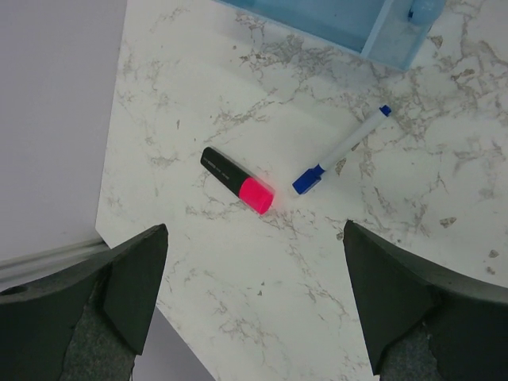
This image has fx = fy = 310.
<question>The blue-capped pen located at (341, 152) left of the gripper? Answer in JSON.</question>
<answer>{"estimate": false}</answer>
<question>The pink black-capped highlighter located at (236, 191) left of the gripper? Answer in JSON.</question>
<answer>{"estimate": true}</answer>
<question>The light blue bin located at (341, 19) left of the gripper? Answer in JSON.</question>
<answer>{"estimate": false}</answer>
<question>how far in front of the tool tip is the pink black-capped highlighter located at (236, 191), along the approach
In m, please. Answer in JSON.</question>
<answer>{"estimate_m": 0.129}</answer>
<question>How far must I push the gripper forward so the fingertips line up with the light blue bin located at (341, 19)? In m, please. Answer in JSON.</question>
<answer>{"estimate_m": 0.185}</answer>
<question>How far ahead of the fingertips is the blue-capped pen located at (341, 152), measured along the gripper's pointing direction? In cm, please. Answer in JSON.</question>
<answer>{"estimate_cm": 11.2}</answer>
